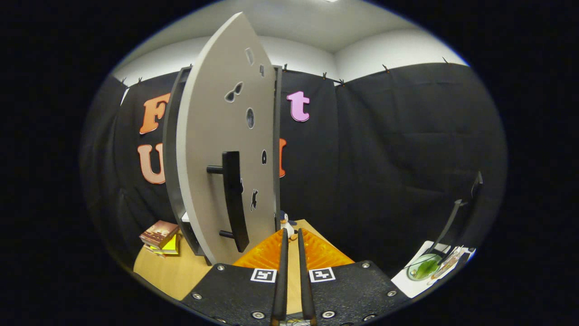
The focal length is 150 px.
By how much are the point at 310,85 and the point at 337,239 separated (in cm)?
163.1

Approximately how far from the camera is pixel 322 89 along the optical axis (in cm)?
106.9

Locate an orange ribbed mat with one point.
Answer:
(325, 253)

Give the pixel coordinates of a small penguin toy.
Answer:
(287, 225)

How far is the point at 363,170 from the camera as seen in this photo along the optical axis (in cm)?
104.7

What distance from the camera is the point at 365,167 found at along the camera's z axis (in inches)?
40.71

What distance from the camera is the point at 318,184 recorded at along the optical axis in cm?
117.3

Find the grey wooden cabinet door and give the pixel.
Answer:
(226,136)

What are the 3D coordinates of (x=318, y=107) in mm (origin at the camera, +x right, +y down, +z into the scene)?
(206, -557, 1082)

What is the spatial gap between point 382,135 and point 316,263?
1.07 m

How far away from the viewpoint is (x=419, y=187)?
67.1cm

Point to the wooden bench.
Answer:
(181,274)

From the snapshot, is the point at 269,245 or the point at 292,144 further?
the point at 292,144

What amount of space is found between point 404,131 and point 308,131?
2.295 feet

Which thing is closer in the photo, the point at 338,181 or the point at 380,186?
the point at 380,186

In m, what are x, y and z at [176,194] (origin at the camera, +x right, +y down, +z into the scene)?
(-0.373, 0.094, 0.359)

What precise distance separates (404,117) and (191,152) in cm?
108.1

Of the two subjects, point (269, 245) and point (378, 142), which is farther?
point (378, 142)

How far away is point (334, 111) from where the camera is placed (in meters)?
1.13

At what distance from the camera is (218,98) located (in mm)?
129

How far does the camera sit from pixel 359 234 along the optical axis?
1056 mm
